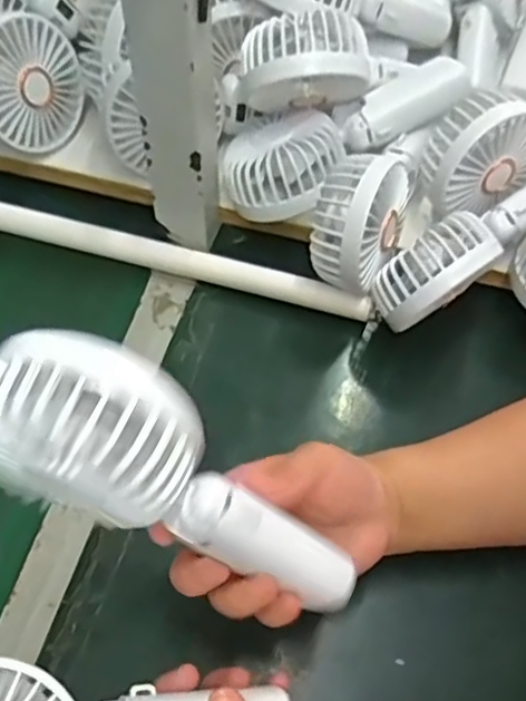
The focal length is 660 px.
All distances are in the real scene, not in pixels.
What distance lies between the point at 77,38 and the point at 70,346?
373mm

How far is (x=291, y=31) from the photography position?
46.5 centimetres

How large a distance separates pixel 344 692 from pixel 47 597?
188mm

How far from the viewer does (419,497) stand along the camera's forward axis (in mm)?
356

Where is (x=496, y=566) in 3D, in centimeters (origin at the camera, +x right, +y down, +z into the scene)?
(15.3, 14.2, 40.9)

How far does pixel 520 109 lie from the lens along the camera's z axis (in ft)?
1.544

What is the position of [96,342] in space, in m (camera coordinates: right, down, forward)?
(-0.060, 0.000, 0.244)

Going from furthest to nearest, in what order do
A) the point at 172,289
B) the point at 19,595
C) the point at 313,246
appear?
the point at 172,289
the point at 313,246
the point at 19,595

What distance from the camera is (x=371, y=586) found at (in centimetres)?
39.3

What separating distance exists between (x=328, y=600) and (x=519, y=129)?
34.4 cm

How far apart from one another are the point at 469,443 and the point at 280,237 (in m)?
0.242

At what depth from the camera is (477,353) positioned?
51.6cm

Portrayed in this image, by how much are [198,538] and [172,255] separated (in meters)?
0.276

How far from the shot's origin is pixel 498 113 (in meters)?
0.469

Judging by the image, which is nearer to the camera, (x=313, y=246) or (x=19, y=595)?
(x=19, y=595)

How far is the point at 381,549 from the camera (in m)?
0.360

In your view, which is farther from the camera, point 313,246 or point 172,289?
point 172,289

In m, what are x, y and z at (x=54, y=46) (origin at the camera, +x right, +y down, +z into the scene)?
(-0.150, -0.211, 0.532)

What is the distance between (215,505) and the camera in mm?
276

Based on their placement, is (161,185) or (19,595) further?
(161,185)

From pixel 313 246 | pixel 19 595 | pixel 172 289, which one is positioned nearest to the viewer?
pixel 19 595

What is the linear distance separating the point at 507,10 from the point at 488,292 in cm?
26.2

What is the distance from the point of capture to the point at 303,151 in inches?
18.89
